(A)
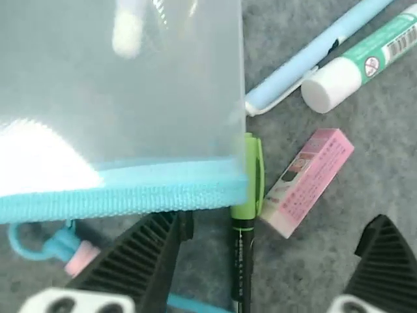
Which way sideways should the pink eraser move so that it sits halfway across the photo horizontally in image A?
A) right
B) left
B
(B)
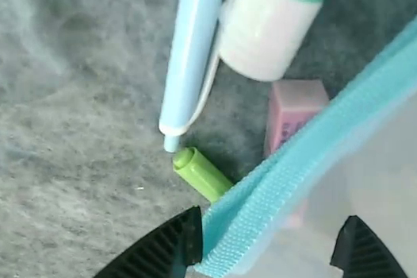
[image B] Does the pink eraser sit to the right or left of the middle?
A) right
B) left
A
